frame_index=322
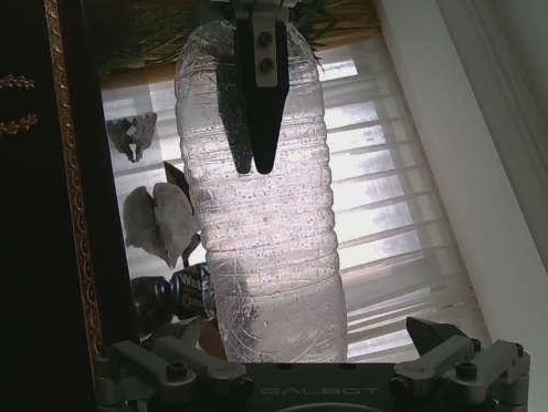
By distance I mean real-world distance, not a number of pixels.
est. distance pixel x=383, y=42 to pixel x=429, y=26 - 0.83 m
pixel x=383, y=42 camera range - 3.18 m
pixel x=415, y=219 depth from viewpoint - 2.81 m
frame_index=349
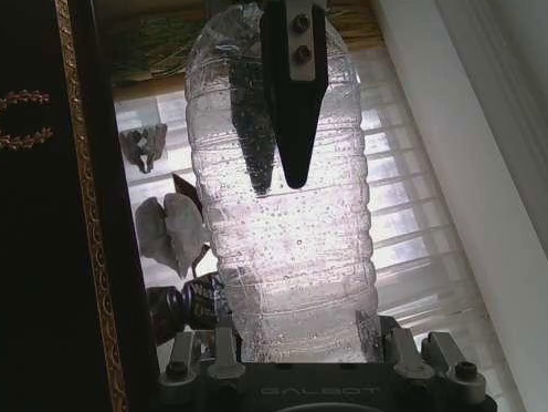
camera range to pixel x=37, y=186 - 0.40 m
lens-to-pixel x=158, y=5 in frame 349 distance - 3.04 m
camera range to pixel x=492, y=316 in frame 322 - 2.38 m
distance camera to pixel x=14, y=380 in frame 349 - 0.34 m
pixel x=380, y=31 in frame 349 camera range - 3.13 m
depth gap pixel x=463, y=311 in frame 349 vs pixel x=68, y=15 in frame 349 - 2.17 m
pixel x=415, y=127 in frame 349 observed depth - 3.03 m
